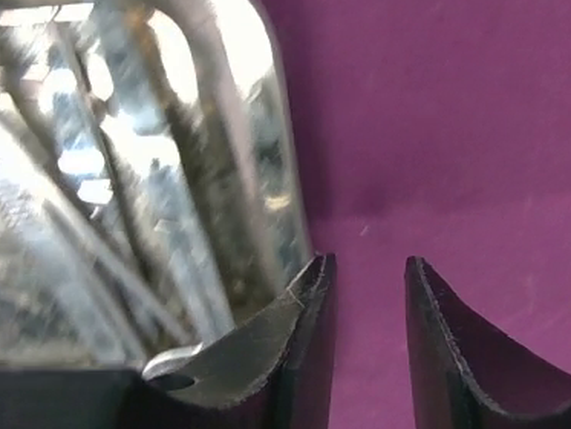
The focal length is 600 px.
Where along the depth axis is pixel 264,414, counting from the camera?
Close to 0.066 meters.

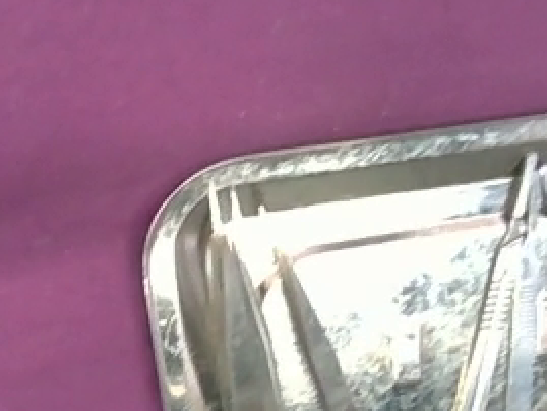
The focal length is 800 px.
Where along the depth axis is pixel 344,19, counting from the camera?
Close to 0.267 meters.

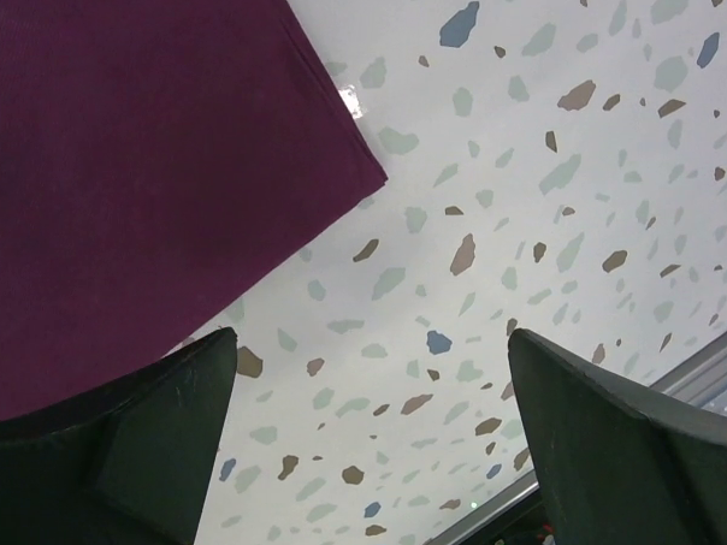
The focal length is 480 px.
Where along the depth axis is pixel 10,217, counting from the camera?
Close to 0.152 meters.

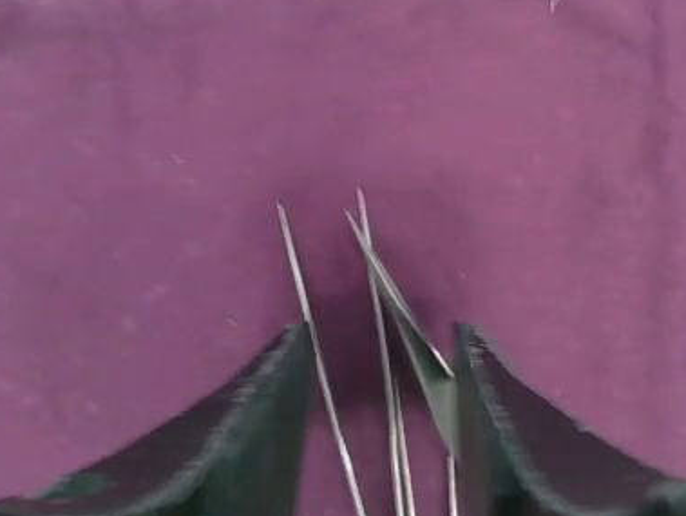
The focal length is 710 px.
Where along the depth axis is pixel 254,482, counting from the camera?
Close to 0.097 meters.

